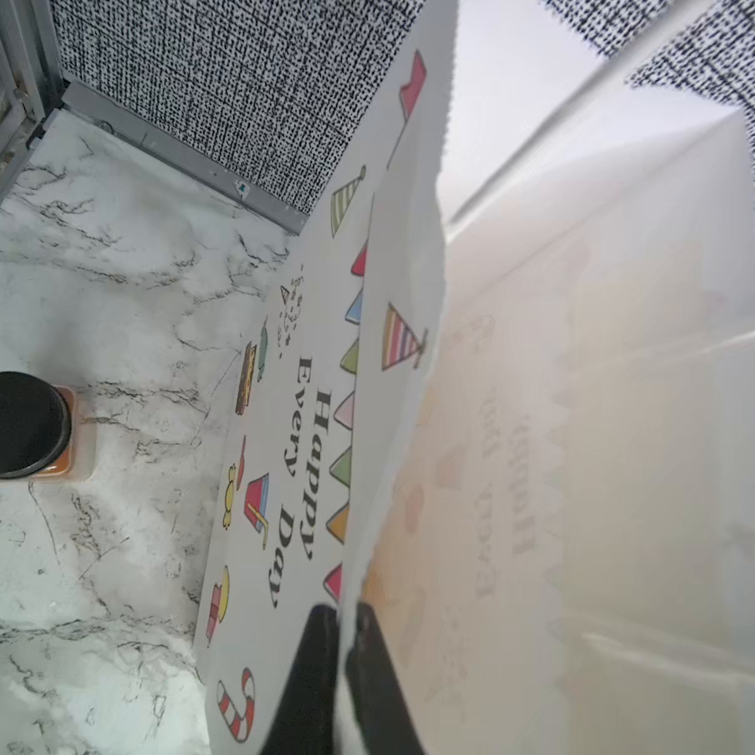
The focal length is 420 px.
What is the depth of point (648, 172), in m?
0.116
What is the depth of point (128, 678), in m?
0.263
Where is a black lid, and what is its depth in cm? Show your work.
Pixel: (7, 423)
Endpoints: (7, 372), (7, 478)
Size in pixels = 478 - 372 = 106 px
Actual size ≈ 4.2 cm
Distance from the camera = focal length × actual size / size in pixels = 420 × 4.2 / 106 = 16.6 cm
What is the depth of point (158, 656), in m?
0.271
